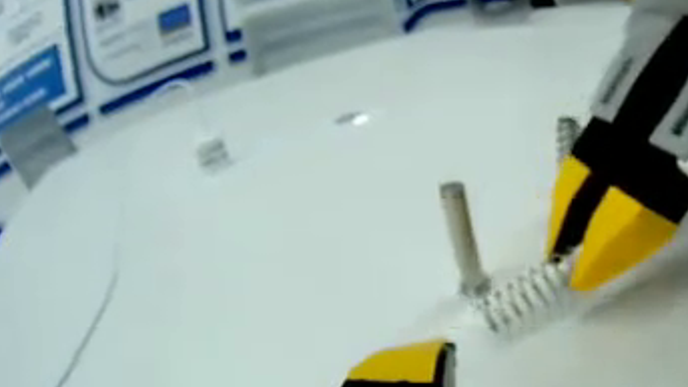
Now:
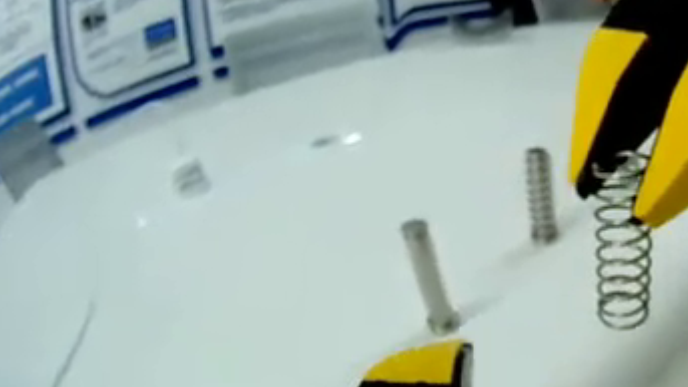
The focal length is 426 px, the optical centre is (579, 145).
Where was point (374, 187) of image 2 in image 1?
[400, 161]
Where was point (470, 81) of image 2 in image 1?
[491, 60]
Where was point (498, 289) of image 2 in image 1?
[528, 255]
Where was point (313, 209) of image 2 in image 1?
[341, 182]
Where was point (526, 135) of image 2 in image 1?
[554, 107]
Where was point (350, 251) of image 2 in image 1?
[379, 221]
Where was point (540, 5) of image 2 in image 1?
out of view
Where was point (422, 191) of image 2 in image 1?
[449, 164]
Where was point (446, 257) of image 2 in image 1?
[476, 225]
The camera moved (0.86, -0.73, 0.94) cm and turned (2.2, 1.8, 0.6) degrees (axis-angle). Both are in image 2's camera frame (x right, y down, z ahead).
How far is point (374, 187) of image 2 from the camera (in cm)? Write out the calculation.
Same point in image 1: (400, 161)
Lens distortion: too large to triangulate
Estimated depth ~ 32.0 cm
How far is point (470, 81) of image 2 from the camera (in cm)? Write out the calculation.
Same point in image 1: (491, 60)
Lens distortion: small
Without the rotation = (491, 60) rotated by (-2.2, -1.8, -0.6) degrees = (477, 77)
Disparity in x = 477 - 470 = 7 px, too small to triangulate
Estimated depth ~ 65.3 cm
